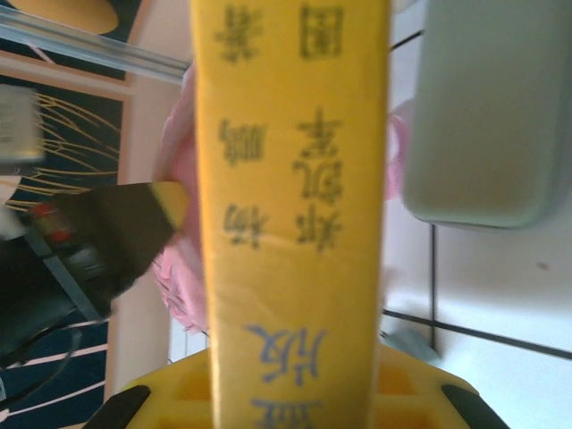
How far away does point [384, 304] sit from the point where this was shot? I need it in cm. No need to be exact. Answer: approx. 26 centimetres
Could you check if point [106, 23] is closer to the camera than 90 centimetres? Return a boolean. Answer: true
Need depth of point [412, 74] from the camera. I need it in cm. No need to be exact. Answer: approx. 25 centimetres
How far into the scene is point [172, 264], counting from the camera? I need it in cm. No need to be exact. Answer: approx. 27 centimetres
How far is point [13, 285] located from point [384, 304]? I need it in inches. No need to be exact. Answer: approx. 9 inches
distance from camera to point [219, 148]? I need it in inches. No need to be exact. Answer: approx. 2 inches
